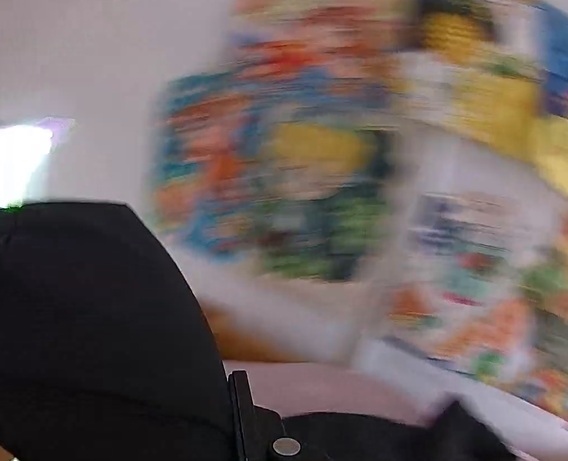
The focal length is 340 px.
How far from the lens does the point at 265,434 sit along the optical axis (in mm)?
77

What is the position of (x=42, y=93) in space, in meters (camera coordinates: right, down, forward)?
(-0.693, -0.464, 0.805)

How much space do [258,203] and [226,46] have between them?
1.041ft

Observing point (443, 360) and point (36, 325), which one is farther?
point (443, 360)

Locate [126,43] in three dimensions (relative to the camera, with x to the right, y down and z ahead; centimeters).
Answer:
(-33.7, -46.4, 67.1)

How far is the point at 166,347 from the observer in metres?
0.069

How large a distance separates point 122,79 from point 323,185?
527 mm

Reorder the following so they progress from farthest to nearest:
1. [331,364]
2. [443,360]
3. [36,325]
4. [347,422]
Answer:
[331,364], [443,360], [347,422], [36,325]

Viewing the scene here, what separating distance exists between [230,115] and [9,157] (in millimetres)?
916

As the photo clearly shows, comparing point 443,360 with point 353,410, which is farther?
point 443,360

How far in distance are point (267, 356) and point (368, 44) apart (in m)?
0.628

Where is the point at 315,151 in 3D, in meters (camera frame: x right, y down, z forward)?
(0.056, -0.135, 0.581)

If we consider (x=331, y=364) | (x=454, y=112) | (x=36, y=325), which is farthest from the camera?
(x=331, y=364)

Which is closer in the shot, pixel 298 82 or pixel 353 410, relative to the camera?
pixel 353 410

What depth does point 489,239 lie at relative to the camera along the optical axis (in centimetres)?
50.2

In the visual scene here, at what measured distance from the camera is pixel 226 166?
0.643 metres

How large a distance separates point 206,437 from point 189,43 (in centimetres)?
72.6

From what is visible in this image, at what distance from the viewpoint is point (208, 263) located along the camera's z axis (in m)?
0.696

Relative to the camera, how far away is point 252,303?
67.4 cm

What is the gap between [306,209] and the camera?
1.984ft

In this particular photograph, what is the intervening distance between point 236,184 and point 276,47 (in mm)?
273

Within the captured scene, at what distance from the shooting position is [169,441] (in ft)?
0.193

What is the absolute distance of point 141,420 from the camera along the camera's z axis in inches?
2.26
